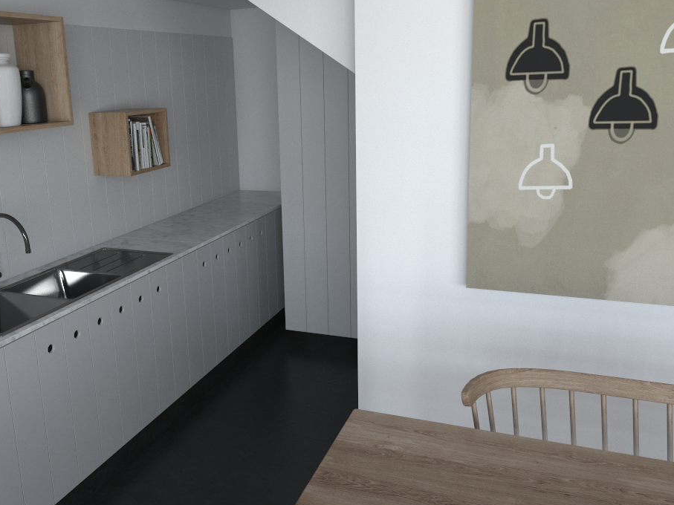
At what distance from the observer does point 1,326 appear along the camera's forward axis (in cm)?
278

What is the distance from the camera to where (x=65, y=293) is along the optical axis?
3.18 m

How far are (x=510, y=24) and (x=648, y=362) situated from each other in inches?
53.5

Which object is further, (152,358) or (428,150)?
(152,358)

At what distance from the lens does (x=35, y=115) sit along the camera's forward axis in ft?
9.23

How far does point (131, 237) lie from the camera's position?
3770mm

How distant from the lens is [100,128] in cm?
344

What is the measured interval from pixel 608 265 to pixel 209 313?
2.16 metres

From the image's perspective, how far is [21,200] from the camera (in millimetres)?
3041

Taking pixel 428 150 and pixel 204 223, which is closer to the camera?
pixel 428 150

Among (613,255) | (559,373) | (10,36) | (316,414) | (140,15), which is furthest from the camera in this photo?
(140,15)

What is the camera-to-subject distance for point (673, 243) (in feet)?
7.86

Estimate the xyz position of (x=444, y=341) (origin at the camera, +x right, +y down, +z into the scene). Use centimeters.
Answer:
(45, 37, 282)

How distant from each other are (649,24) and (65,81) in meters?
2.36

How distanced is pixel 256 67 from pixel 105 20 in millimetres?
1575

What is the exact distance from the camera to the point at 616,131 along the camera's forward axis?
2354 millimetres

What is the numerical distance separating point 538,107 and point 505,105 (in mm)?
113

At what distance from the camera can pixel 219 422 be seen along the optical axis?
11.4 feet

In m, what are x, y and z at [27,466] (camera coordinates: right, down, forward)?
(-1.18, 0.82, 2.47)

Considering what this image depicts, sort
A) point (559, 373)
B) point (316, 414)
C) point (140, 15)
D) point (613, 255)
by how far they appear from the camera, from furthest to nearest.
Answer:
point (140, 15) > point (316, 414) > point (613, 255) > point (559, 373)

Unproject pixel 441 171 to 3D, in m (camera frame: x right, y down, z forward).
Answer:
(0.41, -0.32, 2.64)

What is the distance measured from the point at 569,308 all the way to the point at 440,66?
106 centimetres

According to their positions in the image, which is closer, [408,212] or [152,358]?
[408,212]
